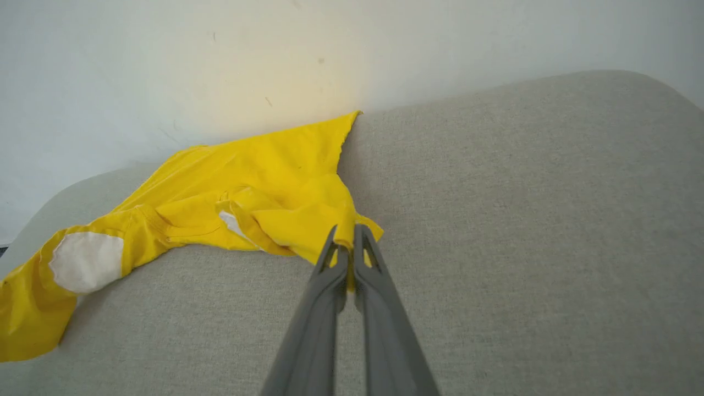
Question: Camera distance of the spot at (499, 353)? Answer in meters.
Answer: 0.173 metres

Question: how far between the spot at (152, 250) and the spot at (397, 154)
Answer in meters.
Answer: 0.289 metres

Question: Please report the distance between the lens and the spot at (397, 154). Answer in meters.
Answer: 0.308 metres

